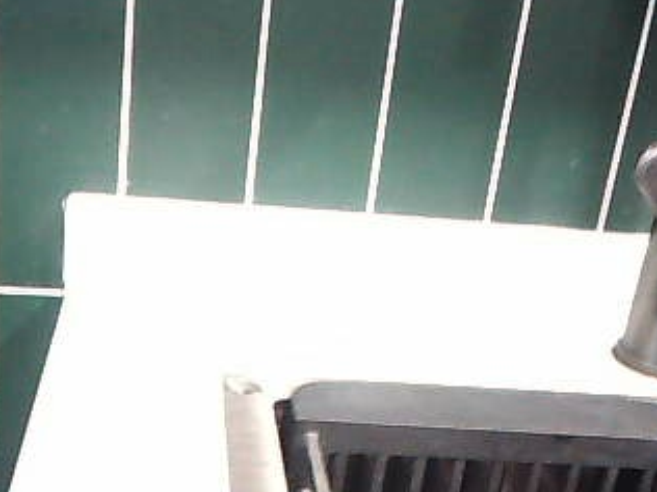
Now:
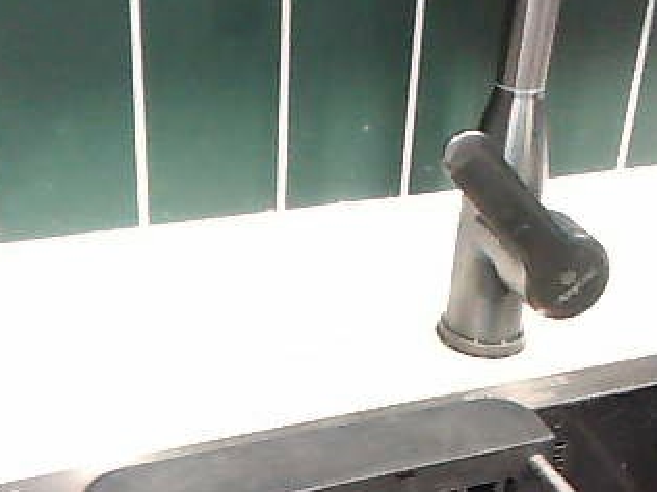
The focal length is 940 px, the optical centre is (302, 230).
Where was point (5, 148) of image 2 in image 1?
[274, 131]
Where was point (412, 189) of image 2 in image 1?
[608, 228]
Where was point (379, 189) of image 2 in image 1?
[577, 221]
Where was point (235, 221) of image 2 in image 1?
[447, 223]
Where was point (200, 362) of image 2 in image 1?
[397, 335]
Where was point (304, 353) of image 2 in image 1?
[488, 346]
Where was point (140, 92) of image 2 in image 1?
[386, 103]
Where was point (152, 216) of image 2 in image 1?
[378, 207]
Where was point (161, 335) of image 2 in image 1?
[367, 311]
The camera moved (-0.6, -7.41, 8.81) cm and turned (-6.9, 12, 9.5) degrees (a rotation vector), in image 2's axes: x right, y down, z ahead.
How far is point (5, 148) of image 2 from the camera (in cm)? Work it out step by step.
Match in image 1: (274, 131)
Lens distortion: small
Corrected for the turn = (274, 131) rotated by (6.9, -12, -9.5) degrees = (44, 33)
Parallax in y = 33 - 148 = -115 px
Pixels from centre = 33 - 230 = -197 px
Depth = (focal length · move down - pixels from centre · move ahead) / parallax = (940 · (-7.41) - (-197) · 8.81) / (-115) = (-6965.4 - (-1735.57)) / (-115) = -5229.83 / (-115) = 45.5 cm
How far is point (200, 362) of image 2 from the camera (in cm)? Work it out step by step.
Match in image 1: (397, 335)
Lens distortion: small
Corrected for the turn = (397, 335) rotated by (6.9, -12, -9.5) degrees = (207, 221)
Parallax in y = 221 - 362 = -141 px
Pixels from centre = 221 - 230 = -9 px
Depth = (focal length · move down - pixels from centre · move ahead) / parallax = (940 · (-7.41) - (-9) · 8.81) / (-141) = (-6965.4 - (-79.29)) / (-141) = -6886.11 / (-141) = 48.8 cm
